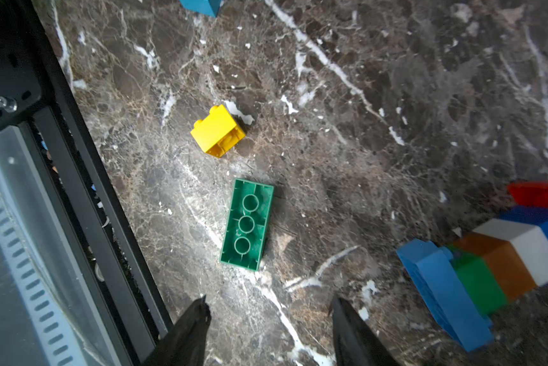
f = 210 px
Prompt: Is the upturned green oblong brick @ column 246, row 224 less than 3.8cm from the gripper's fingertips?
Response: No

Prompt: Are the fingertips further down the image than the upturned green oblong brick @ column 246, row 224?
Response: Yes

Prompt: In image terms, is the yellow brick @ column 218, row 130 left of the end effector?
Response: Yes

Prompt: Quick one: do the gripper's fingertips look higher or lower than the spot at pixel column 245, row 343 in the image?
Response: Higher

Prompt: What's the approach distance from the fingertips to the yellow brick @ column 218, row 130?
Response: 9.7cm

